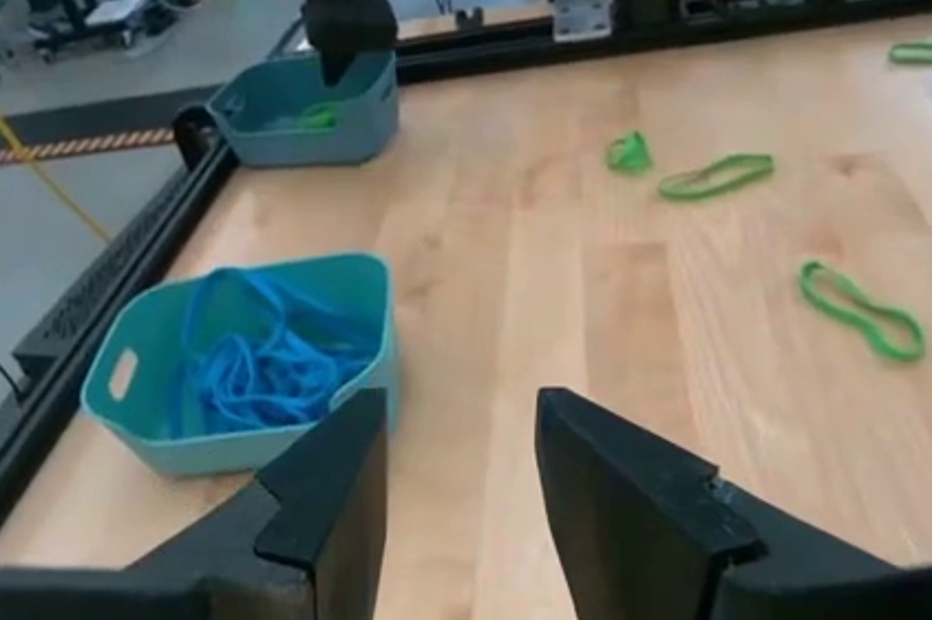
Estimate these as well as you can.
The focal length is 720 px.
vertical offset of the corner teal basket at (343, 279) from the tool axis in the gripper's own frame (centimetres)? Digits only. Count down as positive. 6.5
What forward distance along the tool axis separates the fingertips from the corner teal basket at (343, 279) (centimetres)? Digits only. 28.0
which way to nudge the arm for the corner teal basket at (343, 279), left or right left
